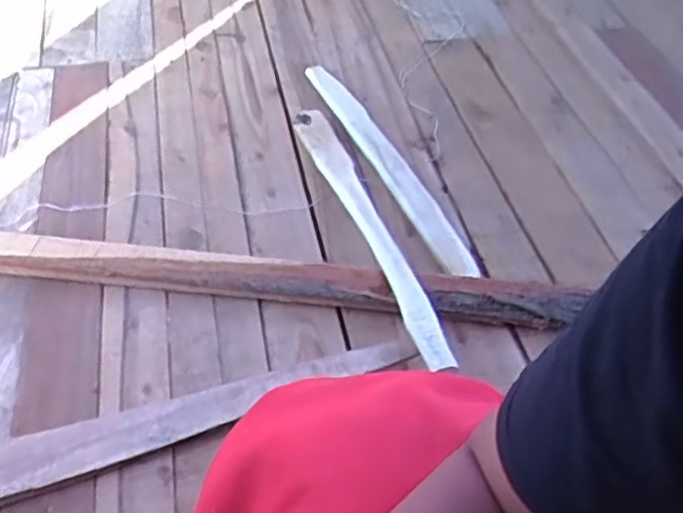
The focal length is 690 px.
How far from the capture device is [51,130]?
96.7cm

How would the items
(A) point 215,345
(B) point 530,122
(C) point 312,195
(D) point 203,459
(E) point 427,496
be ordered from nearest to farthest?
(E) point 427,496
(D) point 203,459
(A) point 215,345
(C) point 312,195
(B) point 530,122

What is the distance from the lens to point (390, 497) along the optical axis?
0.469 metres

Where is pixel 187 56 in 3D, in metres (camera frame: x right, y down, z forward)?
(-0.248, -0.322, 1.106)

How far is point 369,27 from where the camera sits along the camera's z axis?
1.246 metres

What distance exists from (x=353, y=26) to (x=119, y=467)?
871 mm

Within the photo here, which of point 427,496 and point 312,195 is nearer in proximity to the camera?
point 427,496

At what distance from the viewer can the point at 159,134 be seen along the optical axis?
0.977 meters

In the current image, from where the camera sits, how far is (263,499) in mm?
519

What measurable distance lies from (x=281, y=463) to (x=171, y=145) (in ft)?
1.879

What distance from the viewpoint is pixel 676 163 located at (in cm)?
115.9

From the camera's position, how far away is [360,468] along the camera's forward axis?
48.3 cm

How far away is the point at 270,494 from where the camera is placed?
0.516 metres

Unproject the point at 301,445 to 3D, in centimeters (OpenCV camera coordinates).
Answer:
(-2.9, 14.1, 51.2)

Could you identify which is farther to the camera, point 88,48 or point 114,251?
point 88,48

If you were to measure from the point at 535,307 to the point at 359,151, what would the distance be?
34.8 centimetres

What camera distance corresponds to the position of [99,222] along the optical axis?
0.847 m

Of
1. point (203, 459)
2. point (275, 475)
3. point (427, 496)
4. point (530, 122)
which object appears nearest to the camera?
point (427, 496)

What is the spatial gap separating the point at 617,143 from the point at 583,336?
71.2cm

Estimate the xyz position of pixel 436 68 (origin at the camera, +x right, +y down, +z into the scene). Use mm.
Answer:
(163, -322, 1174)

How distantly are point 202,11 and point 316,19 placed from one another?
201mm

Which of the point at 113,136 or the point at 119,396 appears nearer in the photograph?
the point at 119,396

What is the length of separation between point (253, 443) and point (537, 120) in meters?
0.750
